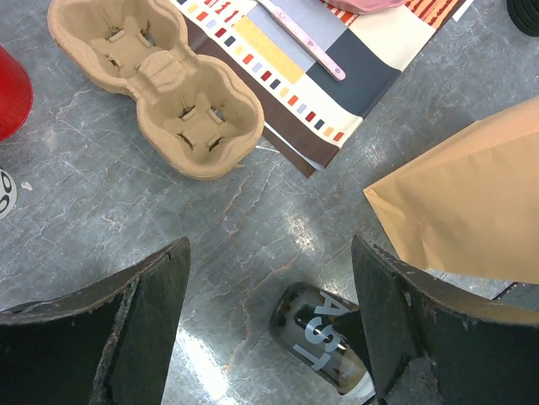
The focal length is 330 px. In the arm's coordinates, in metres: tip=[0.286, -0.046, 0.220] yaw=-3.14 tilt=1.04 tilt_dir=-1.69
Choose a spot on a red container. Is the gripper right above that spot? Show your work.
Red container: at (15, 86)
Spot straight below the gripper: (232, 250)
Gap right in the image ≈ -0.202 m
Gap up in the image ≈ 0.147 m
Image right, in the arm's axes = (cos(yaw), sin(yaw)) = (cos(-3.14), sin(-3.14)) = (-1.000, -0.002)
Image up, in the arm's axes = (-sin(yaw), cos(yaw)) = (0.002, -1.000)
Move = gap right × image right + gap up × image up = -0.202 × (-1.000, -0.002) + 0.147 × (0.002, -1.000) = (0.202, -0.147) m
Goal = tip + move = (0.286, -0.046) + (0.202, -0.147) = (0.488, -0.193) m
Distance to move = √(0.202² + (-0.147)²) = 0.250 m
Lined up (within 0.02 m)? 0.250 ≥ 0.02, so no
